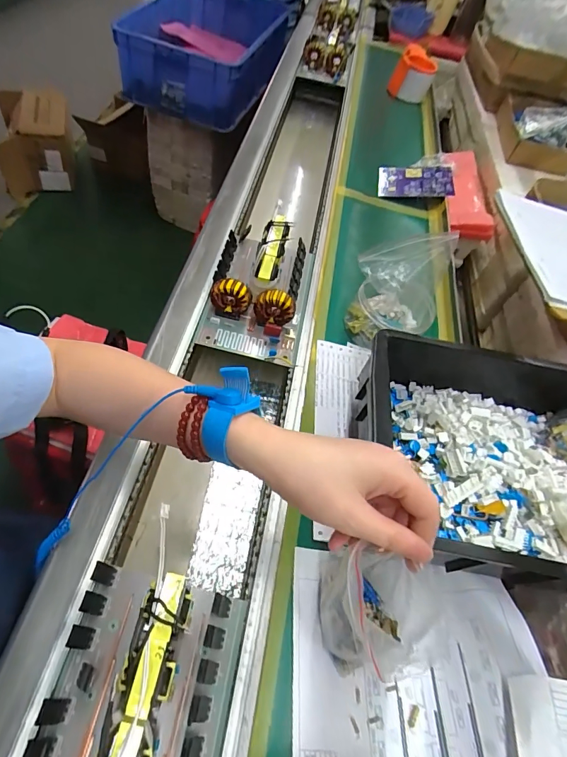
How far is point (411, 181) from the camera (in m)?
0.716
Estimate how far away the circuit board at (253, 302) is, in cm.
54.3
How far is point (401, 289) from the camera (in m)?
0.447
